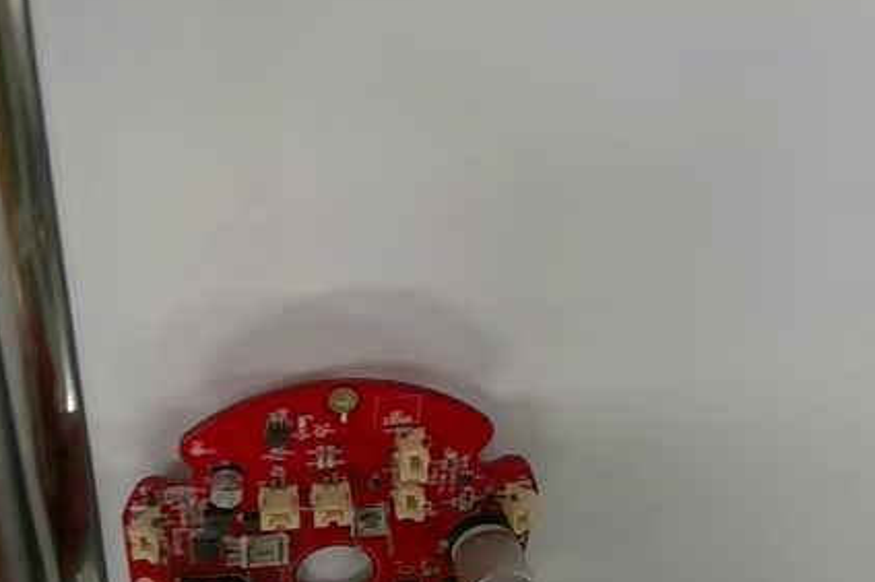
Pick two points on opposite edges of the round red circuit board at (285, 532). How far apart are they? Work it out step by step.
True size ≈ 8.8 cm
Edges: (129, 554), (530, 500)
Apparent size = √((530 - 129)² + (554 - 500)²) = 405 px
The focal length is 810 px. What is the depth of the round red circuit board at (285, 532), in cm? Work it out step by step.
Distance from the camera = focal length · true size / apparent size = 810 · 8.8 / 405 = 17.6 cm
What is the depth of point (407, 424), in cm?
16.8
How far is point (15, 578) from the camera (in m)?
0.170
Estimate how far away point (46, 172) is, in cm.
15.4
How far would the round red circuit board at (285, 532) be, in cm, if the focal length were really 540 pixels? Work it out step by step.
Distance from the camera = focal length · true size / apparent size = 540 · 8.8 / 405 = 11.7 cm
